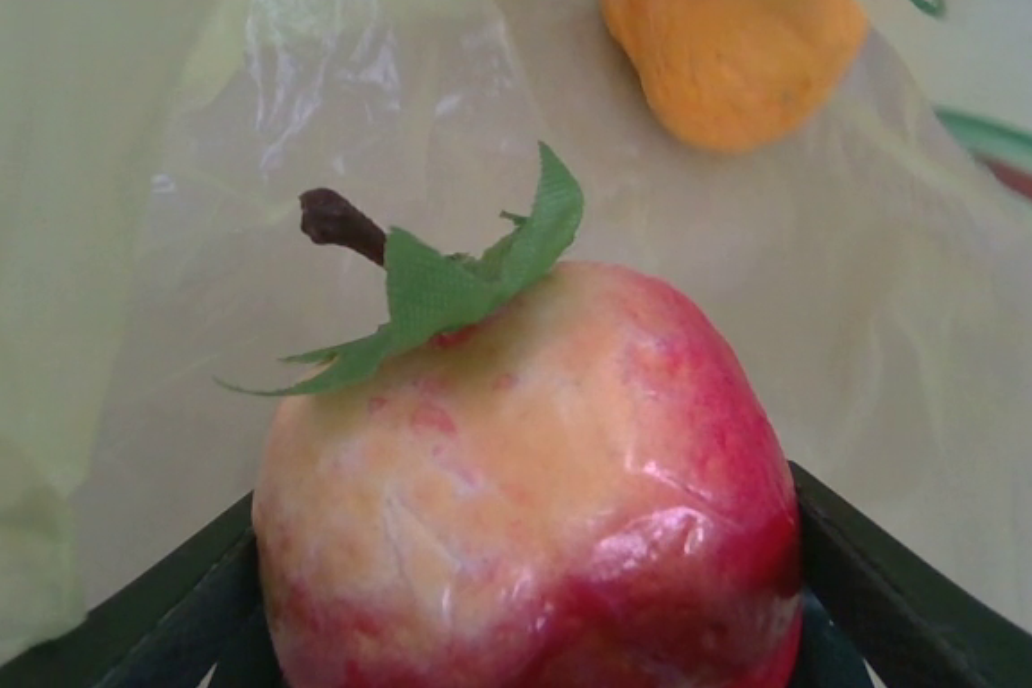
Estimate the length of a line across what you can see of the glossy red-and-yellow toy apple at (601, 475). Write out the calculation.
Real span: about 6.0 cm
Edge pixels: (260, 475), (791, 475)
Apparent span = 791 - 260 = 531 px
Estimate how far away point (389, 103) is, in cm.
20.8
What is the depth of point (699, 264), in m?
0.211
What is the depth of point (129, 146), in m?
0.179
